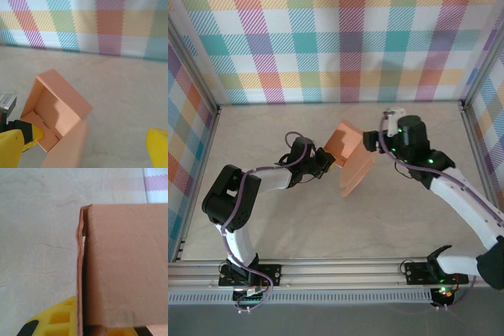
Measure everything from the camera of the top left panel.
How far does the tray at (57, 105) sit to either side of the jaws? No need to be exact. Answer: left: 5 cm
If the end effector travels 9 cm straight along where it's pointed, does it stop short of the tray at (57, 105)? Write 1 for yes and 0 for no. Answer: 1
